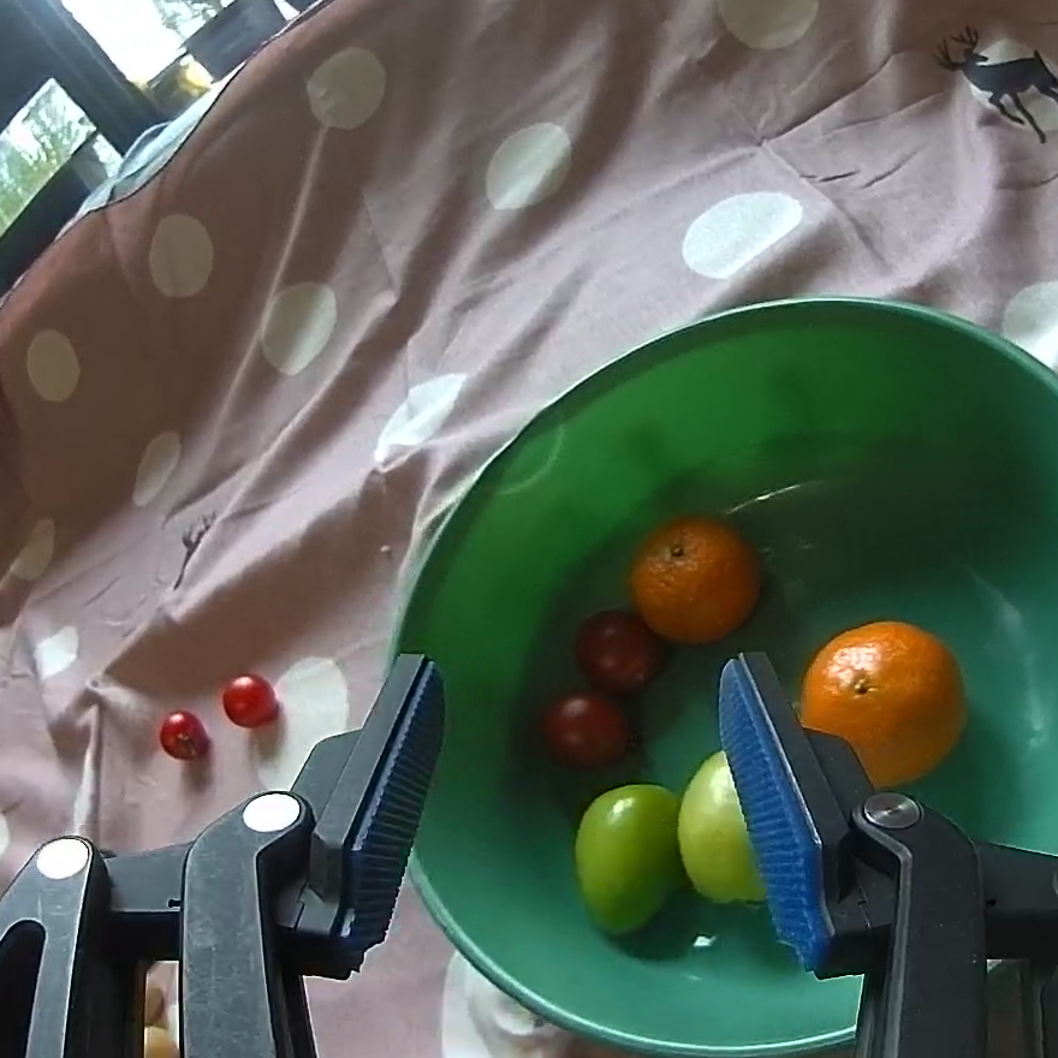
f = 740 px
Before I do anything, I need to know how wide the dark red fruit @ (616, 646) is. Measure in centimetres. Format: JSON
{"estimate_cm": 3}
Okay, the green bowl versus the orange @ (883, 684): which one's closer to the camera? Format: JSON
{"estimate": "orange"}
